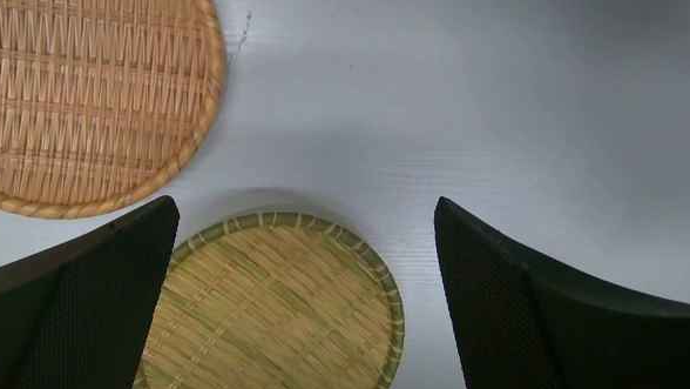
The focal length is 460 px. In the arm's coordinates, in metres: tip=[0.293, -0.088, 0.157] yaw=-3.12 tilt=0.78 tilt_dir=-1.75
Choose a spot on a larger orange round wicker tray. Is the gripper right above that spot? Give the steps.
Larger orange round wicker tray: at (85, 54)
Where the gripper would land: (267, 150)
Offset right in the picture: about -0.102 m
Offset up in the picture: about 0.056 m
Picture right, in the arm's axes = (cos(yaw), sin(yaw)) = (cos(-3.12), sin(-3.12)) = (-1.000, -0.022)
Picture up, in the arm's axes = (-sin(yaw), cos(yaw)) = (0.022, -1.000)
Move = offset right * picture right + offset up * picture up = -0.102 * (-1.000, -0.022) + 0.056 * (0.022, -1.000) = (0.103, -0.054) m
Goal = tip + move = (0.293, -0.088) + (0.103, -0.054) = (0.396, -0.142) m
Length of the move = sqrt(0.103^2 + (-0.054)^2) = 0.116 m
Lined up (within 0.02 m)? 0.116 >= 0.02, so no
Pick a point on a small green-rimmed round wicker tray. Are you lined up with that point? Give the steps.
Small green-rimmed round wicker tray: at (278, 330)
Where the gripper would land: (267, 150)
Offset right in the picture: about 0.007 m
Offset up in the picture: about -0.121 m
Picture right, in the arm's axes = (cos(yaw), sin(yaw)) = (cos(-3.12), sin(-3.12)) = (-1.000, -0.022)
Picture up, in the arm's axes = (-sin(yaw), cos(yaw)) = (0.022, -1.000)
Move = offset right * picture right + offset up * picture up = 0.007 * (-1.000, -0.022) + (-0.121) * (0.022, -1.000) = (-0.010, 0.121) m
Goal = tip + move = (0.293, -0.088) + (-0.010, 0.121) = (0.283, 0.033) m
Length of the move = sqrt((-0.010)^2 + 0.121^2) = 0.121 m
Lined up (within 0.02 m)? 0.121 >= 0.02, so no
